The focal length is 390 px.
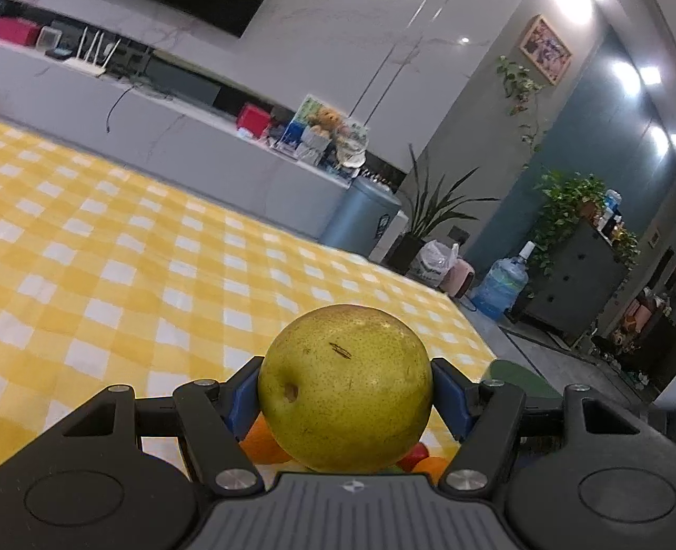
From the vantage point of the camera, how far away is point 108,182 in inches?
17.41

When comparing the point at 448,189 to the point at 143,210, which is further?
the point at 448,189

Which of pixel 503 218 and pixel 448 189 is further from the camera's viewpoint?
pixel 503 218

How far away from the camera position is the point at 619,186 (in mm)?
2721

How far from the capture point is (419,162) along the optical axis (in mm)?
2160

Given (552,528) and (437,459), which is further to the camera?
(437,459)

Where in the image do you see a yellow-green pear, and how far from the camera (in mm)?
(345, 386), 111 mm

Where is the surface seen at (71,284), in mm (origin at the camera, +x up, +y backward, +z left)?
(-8, -273, 221)

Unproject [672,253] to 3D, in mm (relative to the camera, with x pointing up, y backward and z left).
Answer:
(271, -3650, -4231)

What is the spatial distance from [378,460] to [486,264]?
2819 mm

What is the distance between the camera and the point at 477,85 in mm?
1988

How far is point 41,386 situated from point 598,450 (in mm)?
273

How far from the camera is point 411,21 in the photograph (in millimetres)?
1691

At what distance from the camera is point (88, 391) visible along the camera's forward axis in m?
0.210

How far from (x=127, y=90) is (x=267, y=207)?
83.2 centimetres

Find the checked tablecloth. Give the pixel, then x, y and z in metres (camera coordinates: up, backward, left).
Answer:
(88,236), at (0.037, -0.335, 0.250)

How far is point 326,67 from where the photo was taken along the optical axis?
1.733 meters

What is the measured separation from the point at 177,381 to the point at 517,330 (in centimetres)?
279.9

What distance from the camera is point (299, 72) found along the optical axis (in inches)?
67.58
